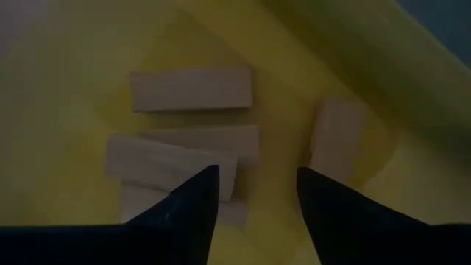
Is the robot's tool lined up with the tan wooden block at (231, 139), allowing 1.1 inches of error?
yes
If the end effector should aim straight at the plain wooden block at (195, 88), what in-plane move is needed in inches? Tell me briefly.
1.4 inches left and 1.2 inches up in the gripper's frame.
Along the approach axis only, how far from the fingertips to the tan wooden block at (231, 139) in inches? Tell me briefly.
Still 1.3 inches.
